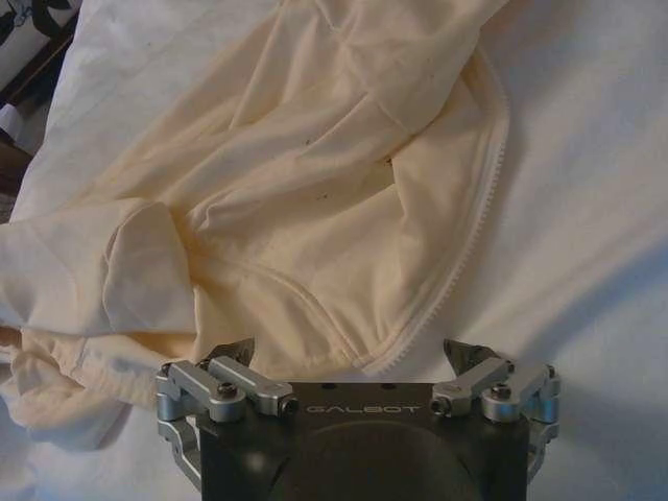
* **the spot at [207, 307] or the spot at [553, 219] farther away:** The spot at [207, 307]
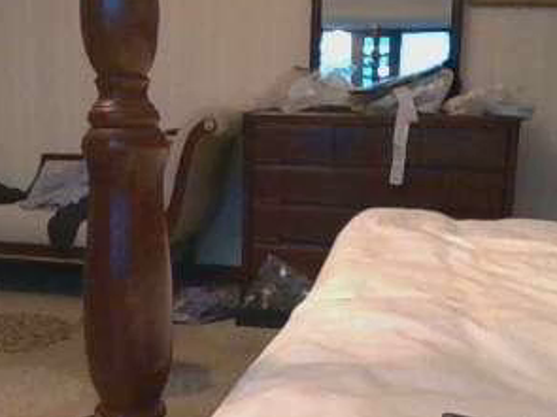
* **the spot at [510, 253] or the spot at [278, 261] farther away:** The spot at [278, 261]
